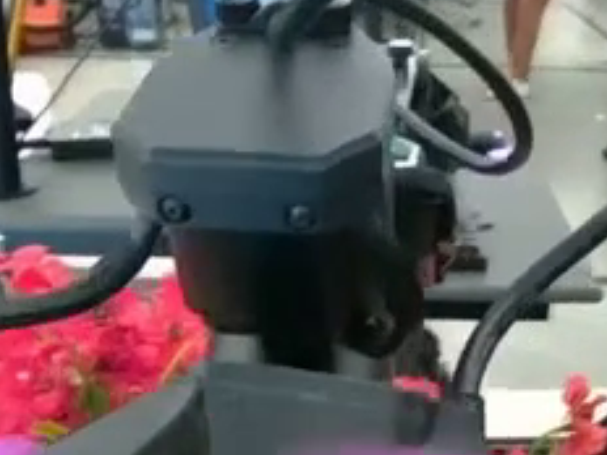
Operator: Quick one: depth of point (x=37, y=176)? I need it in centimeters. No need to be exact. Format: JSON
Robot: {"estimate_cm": 115}
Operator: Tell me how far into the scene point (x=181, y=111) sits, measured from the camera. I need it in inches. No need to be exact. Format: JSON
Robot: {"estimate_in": 7}
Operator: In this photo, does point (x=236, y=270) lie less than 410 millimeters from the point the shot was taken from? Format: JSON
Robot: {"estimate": true}
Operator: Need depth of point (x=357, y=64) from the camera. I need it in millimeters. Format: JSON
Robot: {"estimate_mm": 198}
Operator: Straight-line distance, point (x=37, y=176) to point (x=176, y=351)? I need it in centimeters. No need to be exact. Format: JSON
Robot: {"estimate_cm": 79}
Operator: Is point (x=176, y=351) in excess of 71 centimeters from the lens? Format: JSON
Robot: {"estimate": false}
